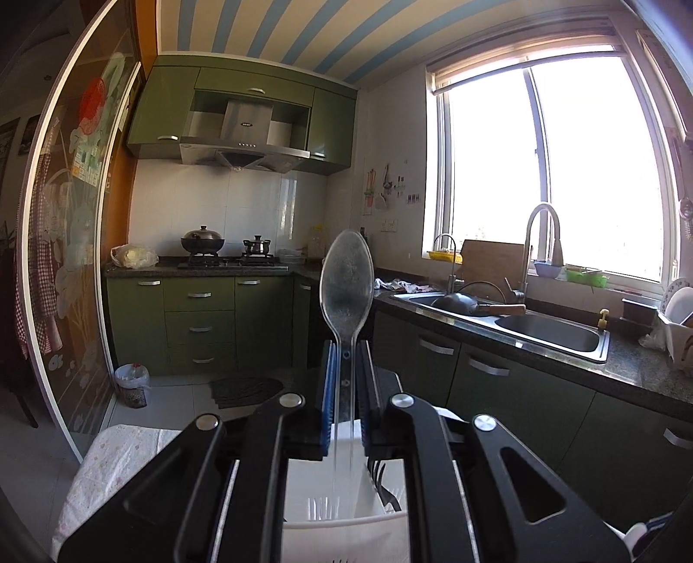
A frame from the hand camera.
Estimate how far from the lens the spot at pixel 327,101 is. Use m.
1.797 m
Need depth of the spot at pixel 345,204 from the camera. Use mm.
2126 mm
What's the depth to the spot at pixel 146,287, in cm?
126.9 cm
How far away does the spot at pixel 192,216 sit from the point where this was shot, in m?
1.807 m
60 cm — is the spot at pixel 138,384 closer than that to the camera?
No
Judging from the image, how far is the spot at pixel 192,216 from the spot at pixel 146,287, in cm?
76.8 cm
